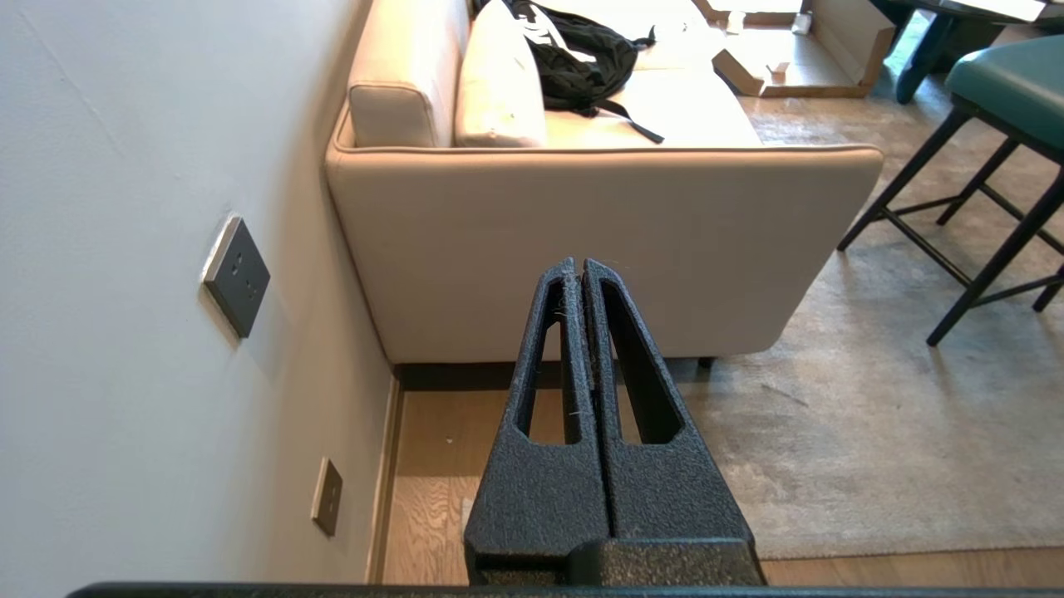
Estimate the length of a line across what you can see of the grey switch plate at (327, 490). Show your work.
True size ≈ 9.1 cm
Endpoints: (322, 530), (331, 462)
Size in the image = sqrt((331 - 322)^2 + (530 - 462)^2) = 69 px
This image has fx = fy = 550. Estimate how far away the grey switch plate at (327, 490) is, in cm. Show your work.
Depth = focal length * true size / size in the image = 550 * 9.1 / 69 = 72.5 cm
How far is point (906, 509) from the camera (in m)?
1.132
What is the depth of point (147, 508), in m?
0.378
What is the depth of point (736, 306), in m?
1.053
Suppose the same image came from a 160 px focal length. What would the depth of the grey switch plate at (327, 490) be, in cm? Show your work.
Depth = focal length * true size / size in the image = 160 * 9.1 / 69 = 21.1 cm
